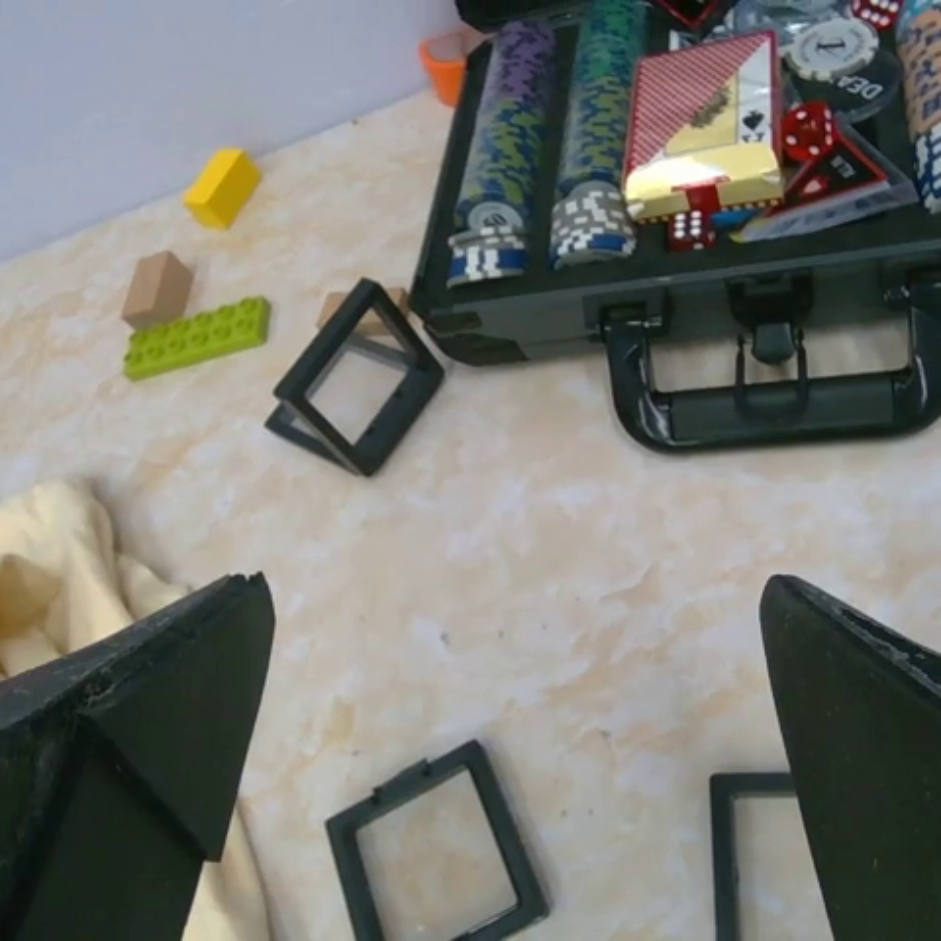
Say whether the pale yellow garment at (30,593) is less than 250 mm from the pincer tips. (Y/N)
N
